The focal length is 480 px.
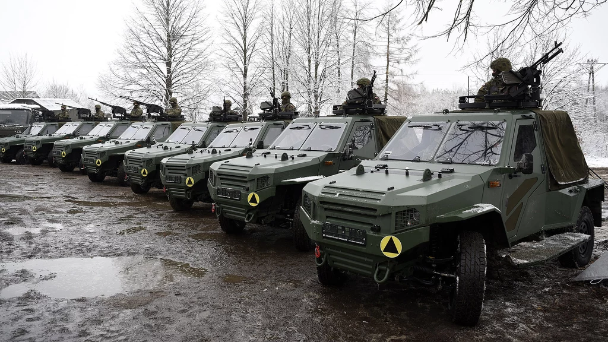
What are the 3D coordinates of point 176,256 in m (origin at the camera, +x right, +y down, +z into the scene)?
(-1.83, 1.22, 6.91)

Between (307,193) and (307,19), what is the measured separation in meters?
17.8

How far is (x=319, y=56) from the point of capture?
21.7 metres

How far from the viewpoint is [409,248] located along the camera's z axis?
424 cm

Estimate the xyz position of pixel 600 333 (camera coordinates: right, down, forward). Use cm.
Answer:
(263, 145, 427)

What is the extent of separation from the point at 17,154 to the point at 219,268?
61.2 feet

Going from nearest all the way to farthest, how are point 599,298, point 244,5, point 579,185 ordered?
1. point 599,298
2. point 579,185
3. point 244,5

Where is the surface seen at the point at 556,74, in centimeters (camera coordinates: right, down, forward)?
(1139, -435, 2170)

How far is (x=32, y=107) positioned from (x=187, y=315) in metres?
24.9

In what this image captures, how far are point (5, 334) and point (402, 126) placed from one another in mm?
4816

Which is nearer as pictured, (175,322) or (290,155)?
(175,322)

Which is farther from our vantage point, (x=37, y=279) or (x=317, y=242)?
(x=37, y=279)

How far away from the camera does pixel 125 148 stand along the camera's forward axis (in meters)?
14.4

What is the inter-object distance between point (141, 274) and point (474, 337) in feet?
13.0

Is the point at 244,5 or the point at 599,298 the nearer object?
the point at 599,298

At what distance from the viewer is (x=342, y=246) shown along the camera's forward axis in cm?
461

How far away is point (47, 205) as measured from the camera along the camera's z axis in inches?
422

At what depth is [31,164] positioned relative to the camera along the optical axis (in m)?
20.9

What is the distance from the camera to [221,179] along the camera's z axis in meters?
7.62

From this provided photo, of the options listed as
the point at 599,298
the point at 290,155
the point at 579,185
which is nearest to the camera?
the point at 599,298

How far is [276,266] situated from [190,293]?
4.58 ft

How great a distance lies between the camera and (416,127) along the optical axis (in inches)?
238

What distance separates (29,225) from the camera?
868cm
